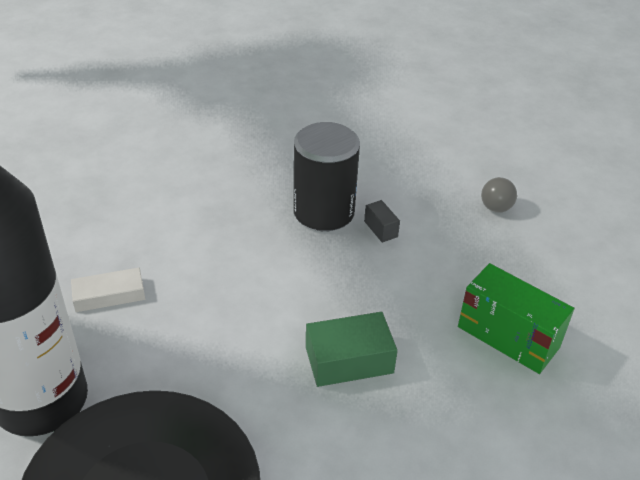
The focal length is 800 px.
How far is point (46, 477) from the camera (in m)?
0.68
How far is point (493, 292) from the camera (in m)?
0.79
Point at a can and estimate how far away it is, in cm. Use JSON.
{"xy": [325, 175], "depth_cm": 87.7}
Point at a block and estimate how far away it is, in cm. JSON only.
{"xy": [107, 289], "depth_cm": 83.7}
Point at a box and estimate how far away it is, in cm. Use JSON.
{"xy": [514, 317], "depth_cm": 77.4}
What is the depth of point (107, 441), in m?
0.72
